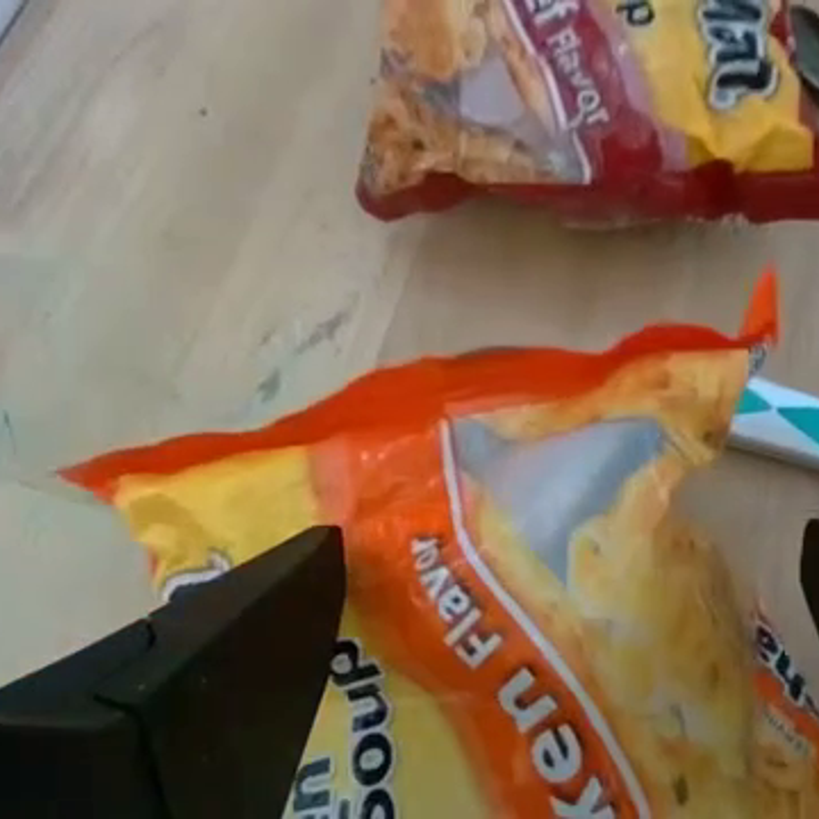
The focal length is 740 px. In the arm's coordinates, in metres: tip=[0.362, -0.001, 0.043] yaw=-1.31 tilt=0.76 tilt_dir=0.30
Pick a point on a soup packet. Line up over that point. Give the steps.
Soup packet: pixel (540, 567)
Spot straight below the gripper: (567, 544)
Gap right in the picture ≈ -0.004 m
Gap up in the picture ≈ -0.005 m
Picture right, in the arm's axes = (cos(yaw), sin(yaw)) = (cos(-1.31), sin(-1.31)) = (0.258, -0.966)
Picture up, in the arm's axes = (-sin(yaw), cos(yaw)) = (0.966, 0.258)
Move = gap right × picture right + gap up × picture up = -0.004 × (0.258, -0.966) + (-0.005) × (0.966, 0.258) = (-0.006, 0.003) m
New position = tip + move = (0.362, -0.001) + (-0.006, 0.003) = (0.356, 0.002) m
Distance to move = √((-0.006)² + 0.003²) = 0.007 m
Already lined up (within 0.02 m)? 0.007 < 0.02, so yes
